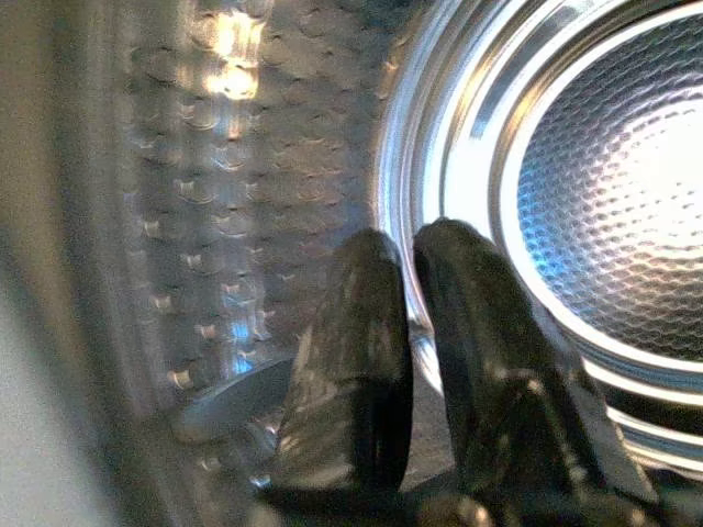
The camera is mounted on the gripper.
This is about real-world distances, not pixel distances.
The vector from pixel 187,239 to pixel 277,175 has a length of 0.114 meters.
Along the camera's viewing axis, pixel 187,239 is 0.358 meters out.
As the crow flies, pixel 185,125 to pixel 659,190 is 0.460 meters.
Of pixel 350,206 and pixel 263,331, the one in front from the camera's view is pixel 263,331.
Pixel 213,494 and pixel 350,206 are 0.314 meters apart.
